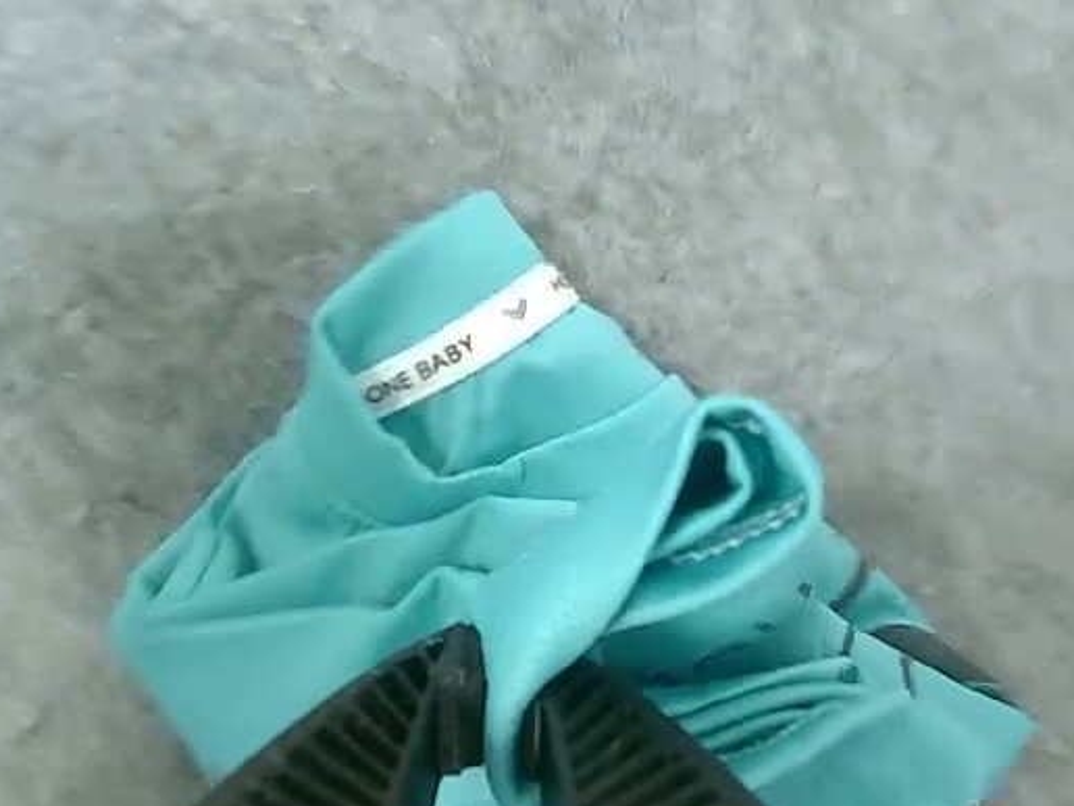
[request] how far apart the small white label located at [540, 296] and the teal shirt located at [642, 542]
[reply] Around 6.6 cm.
